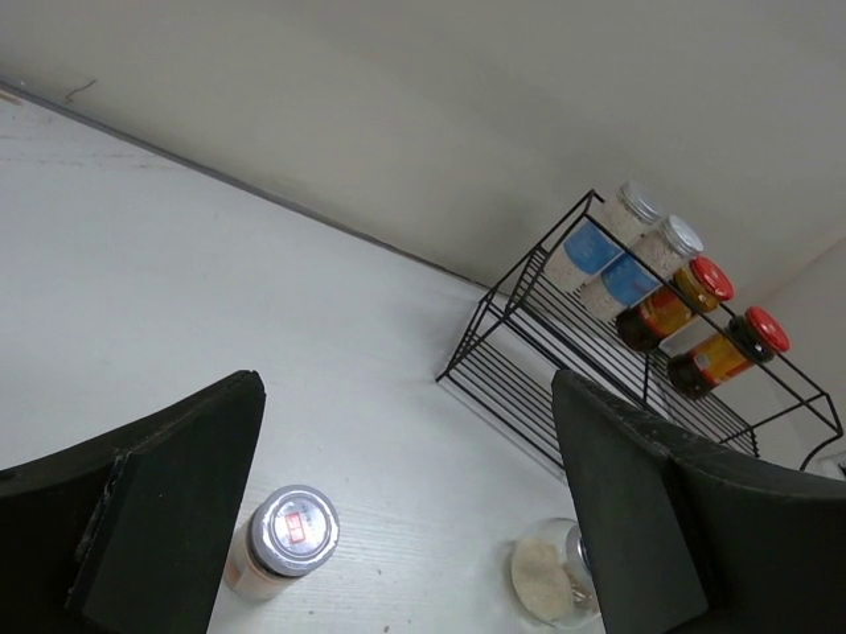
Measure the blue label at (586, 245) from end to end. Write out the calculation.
Actual size ~ 5.6 cm
Edge pixels: (573, 232), (606, 265)
Apparent size = sqrt((606 - 573)**2 + (265 - 232)**2) = 47 px
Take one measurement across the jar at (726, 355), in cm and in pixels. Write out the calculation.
Actual size ~ 5.7 cm
Edge pixels: (715, 333), (737, 375)
Apparent size = sqrt((737 - 715)**2 + (375 - 333)**2) = 47 px
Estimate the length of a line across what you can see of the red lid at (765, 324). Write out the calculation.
Actual size ~ 6.3 cm
Edge pixels: (751, 307), (786, 350)
Apparent size = sqrt((786 - 751)**2 + (350 - 307)**2) = 55 px
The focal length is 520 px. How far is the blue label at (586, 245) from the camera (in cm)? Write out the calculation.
Depth = focal length * actual size / apparent size = 520 * 5.6 / 47 = 62.0 cm
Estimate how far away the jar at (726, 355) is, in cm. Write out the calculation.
Depth = focal length * actual size / apparent size = 520 * 5.7 / 47 = 63.1 cm
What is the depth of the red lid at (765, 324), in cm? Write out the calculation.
Depth = focal length * actual size / apparent size = 520 * 6.3 / 55 = 59.6 cm
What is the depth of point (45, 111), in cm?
56.5
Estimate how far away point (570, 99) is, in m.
0.631
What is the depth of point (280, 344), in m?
0.556
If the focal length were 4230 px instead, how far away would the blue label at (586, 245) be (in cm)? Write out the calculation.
Depth = focal length * actual size / apparent size = 4230 * 5.6 / 47 = 504.0 cm
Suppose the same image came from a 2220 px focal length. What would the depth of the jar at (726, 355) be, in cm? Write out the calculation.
Depth = focal length * actual size / apparent size = 2220 * 5.7 / 47 = 269.2 cm
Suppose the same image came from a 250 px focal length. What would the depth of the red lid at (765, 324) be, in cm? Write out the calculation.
Depth = focal length * actual size / apparent size = 250 * 6.3 / 55 = 28.6 cm
